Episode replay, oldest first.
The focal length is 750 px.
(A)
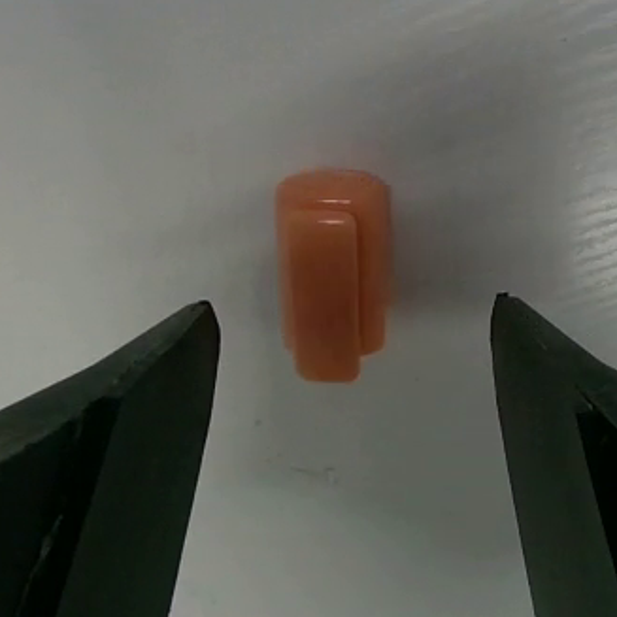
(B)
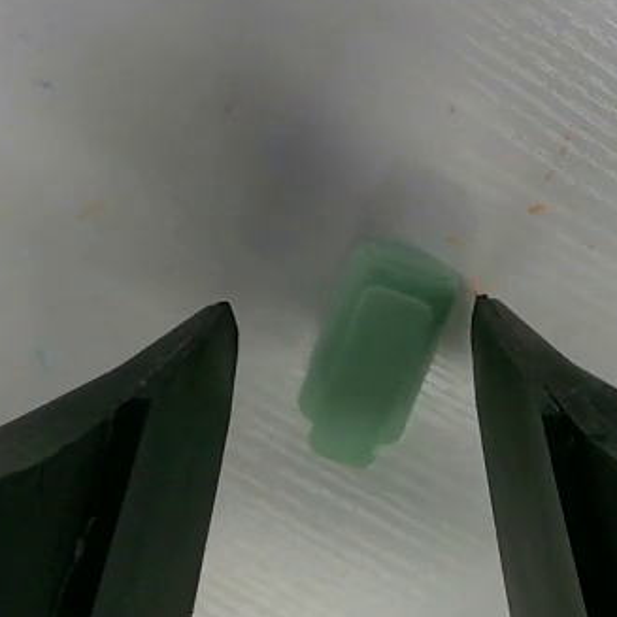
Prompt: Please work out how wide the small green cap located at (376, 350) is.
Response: 2.5 cm.

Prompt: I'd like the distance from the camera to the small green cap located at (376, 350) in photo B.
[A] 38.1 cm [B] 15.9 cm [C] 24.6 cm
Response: [B]

